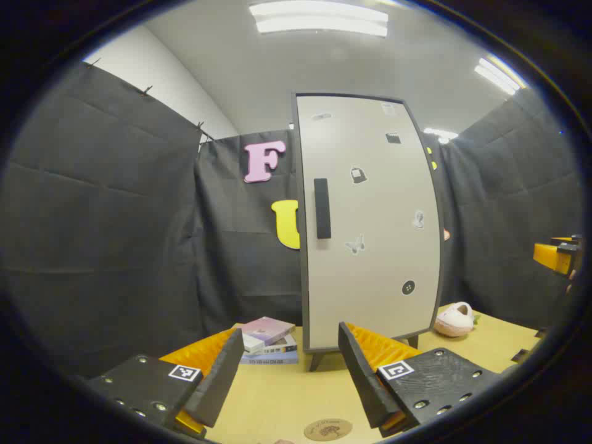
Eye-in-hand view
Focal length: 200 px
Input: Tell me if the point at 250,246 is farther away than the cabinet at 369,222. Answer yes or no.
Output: yes
